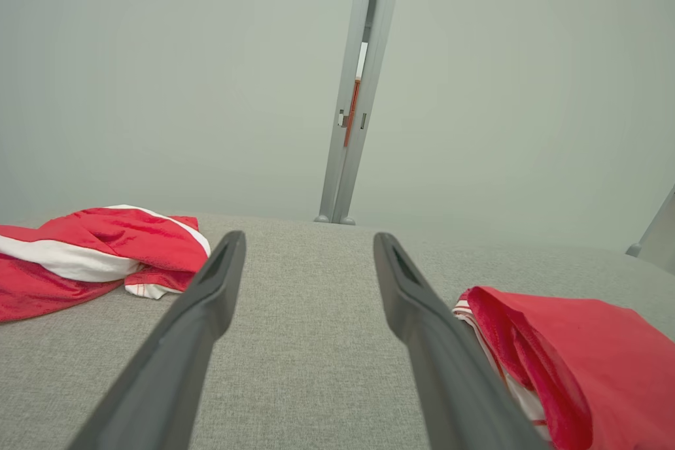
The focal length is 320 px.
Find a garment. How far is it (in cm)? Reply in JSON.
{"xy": [16, 272], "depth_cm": 26.0}
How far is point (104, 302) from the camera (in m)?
0.281
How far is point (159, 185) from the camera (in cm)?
75.5
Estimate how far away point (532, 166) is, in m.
0.792
